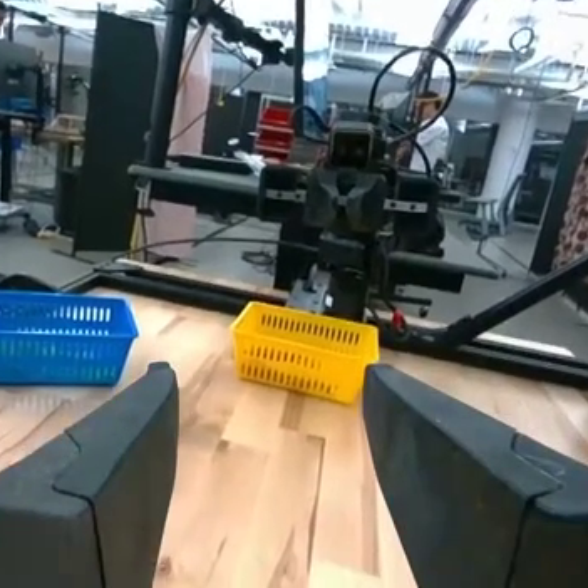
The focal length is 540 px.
fingers to the yellow basket at pixel (307, 352) forward along the gripper's axis: 0.396 m
jaw tip to the blue basket at pixel (49, 339) distance: 0.407 m
the yellow basket at pixel (307, 352) lateral side relative to the gripper: right
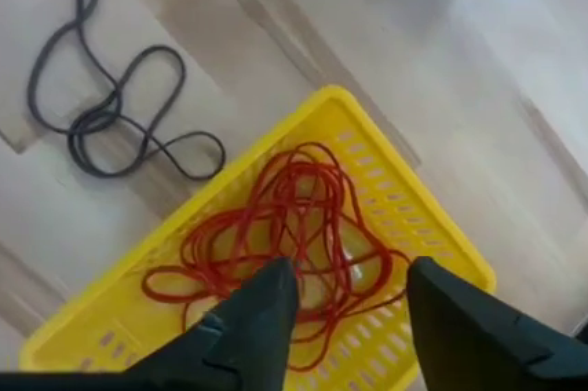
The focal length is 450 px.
fingers to the yellow basket at pixel (112, 325) forward along the gripper's axis: 0.073 m
the yellow basket at pixel (112, 325) lateral side relative to the gripper: left
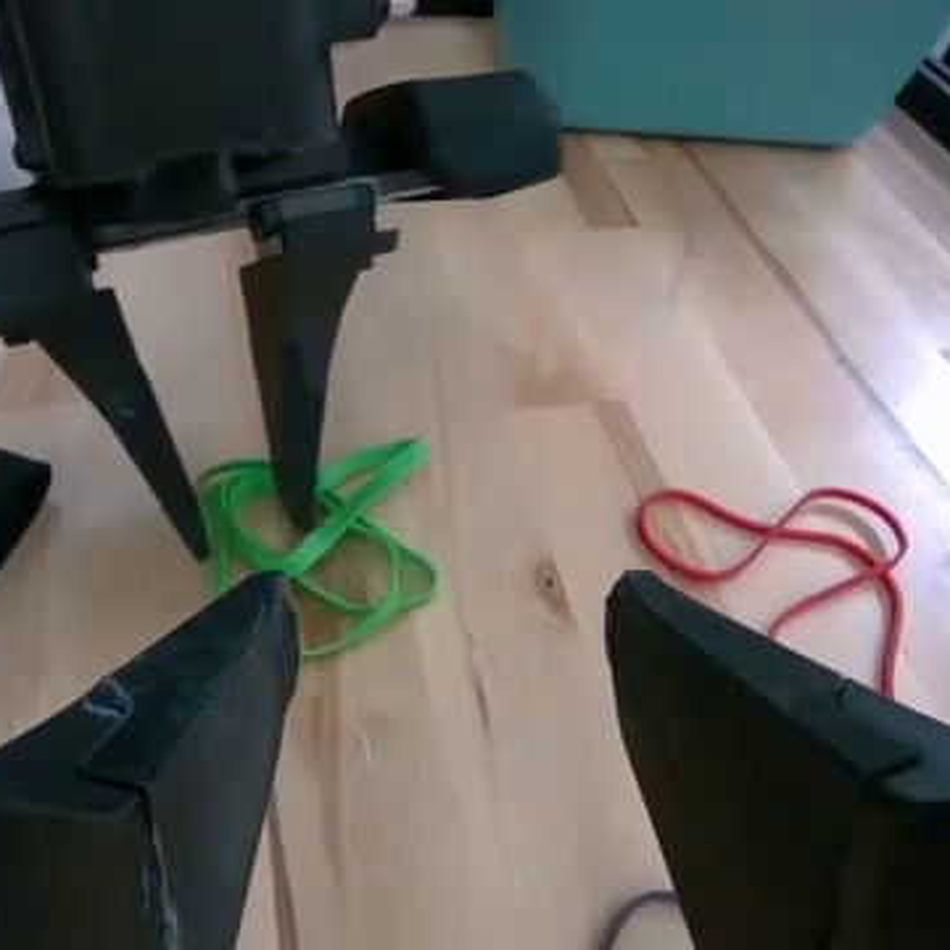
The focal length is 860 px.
fingers to the teal basket at pixel (753, 69) forward along the gripper's axis: 0.312 m
the teal basket at pixel (753, 69) lateral side relative to the gripper: right
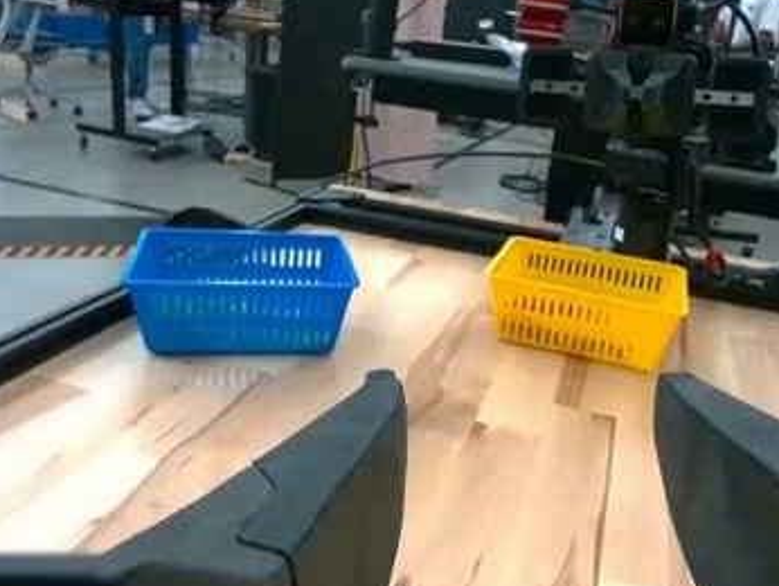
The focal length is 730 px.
fingers to the blue basket at pixel (239, 291) forward along the gripper's axis: 0.346 m
the blue basket at pixel (239, 291) lateral side relative to the gripper: left
